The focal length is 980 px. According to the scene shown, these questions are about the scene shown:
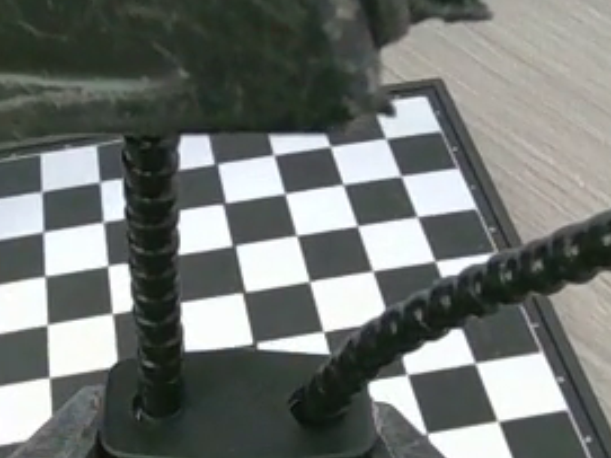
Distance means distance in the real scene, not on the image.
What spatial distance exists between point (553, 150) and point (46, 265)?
0.326 meters

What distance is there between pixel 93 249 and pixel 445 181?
0.210 metres

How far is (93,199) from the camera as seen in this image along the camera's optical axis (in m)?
0.581

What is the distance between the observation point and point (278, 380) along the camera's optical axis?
13.1 centimetres

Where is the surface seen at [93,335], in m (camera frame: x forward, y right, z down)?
(0.509, -0.113, 0.056)

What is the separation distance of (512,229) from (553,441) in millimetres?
140

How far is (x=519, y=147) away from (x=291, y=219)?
0.168m

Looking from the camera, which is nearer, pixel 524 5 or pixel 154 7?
pixel 154 7

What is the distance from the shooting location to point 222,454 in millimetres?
120

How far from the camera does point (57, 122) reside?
75 mm

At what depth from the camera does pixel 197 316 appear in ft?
1.692

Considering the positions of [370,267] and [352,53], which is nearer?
[352,53]

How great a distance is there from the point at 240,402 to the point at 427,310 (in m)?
0.032

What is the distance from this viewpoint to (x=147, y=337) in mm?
122

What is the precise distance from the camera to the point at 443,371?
49.2cm

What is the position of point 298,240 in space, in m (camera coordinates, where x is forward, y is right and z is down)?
(0.555, -0.005, 0.007)

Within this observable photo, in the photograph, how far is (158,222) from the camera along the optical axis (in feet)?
0.376

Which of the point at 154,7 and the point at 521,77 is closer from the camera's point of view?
the point at 154,7

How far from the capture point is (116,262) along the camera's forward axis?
1.787ft

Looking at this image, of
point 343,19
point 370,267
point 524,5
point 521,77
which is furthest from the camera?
point 524,5

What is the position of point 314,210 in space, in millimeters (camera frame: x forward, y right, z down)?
(572, 4, -10)

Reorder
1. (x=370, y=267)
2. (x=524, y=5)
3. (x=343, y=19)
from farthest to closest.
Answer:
(x=524, y=5) → (x=370, y=267) → (x=343, y=19)

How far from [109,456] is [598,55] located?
0.647 meters
